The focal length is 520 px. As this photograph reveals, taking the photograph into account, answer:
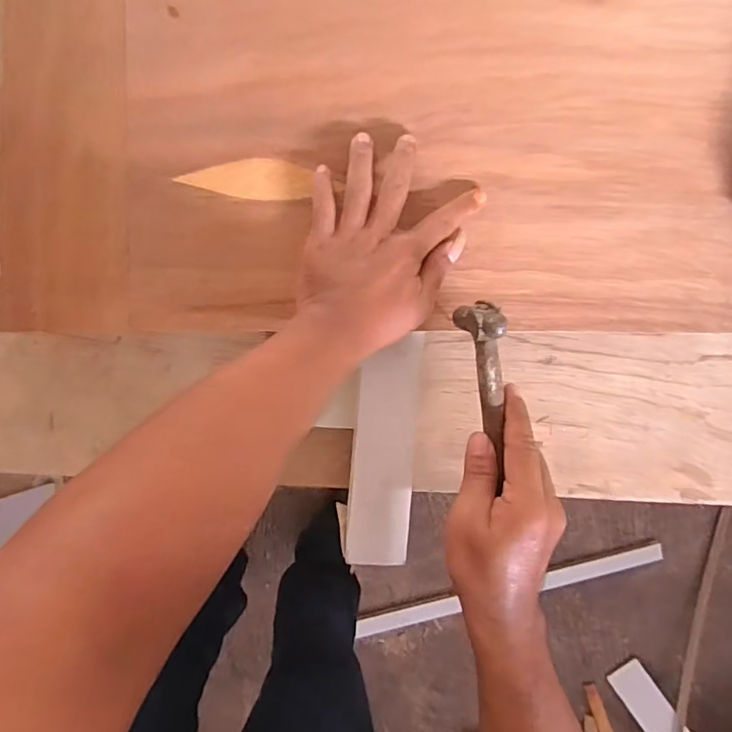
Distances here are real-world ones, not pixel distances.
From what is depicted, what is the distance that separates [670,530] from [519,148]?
46.92 inches

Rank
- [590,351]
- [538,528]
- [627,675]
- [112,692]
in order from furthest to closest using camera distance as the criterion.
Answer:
[627,675] → [590,351] → [538,528] → [112,692]

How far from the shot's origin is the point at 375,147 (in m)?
0.414

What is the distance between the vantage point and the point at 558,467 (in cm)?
51.1

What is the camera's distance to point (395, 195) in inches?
15.50

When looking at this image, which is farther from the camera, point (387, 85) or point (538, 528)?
point (387, 85)

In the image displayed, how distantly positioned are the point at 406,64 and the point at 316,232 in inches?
6.34

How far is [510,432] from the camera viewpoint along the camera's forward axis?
0.379 meters

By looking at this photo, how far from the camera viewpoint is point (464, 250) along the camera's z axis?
433 mm

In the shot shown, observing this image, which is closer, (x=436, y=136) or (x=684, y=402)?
(x=436, y=136)

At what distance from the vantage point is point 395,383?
0.454 meters

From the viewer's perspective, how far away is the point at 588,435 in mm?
521

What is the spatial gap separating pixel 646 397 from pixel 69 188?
1.770 feet

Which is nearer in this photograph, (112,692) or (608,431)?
(112,692)

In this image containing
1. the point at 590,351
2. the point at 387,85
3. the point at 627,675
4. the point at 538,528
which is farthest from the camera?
the point at 627,675

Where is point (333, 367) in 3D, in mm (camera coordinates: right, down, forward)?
(-22, -1, 345)

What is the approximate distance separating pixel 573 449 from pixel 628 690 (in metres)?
1.104

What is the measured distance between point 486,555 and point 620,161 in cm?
33.8

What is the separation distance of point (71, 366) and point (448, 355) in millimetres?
336

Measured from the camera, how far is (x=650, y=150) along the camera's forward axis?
0.443m

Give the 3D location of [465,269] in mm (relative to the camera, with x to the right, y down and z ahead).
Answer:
(83, -83, 436)

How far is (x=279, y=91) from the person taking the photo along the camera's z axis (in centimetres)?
39.2

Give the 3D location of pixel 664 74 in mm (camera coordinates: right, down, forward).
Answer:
(255, -250, 436)
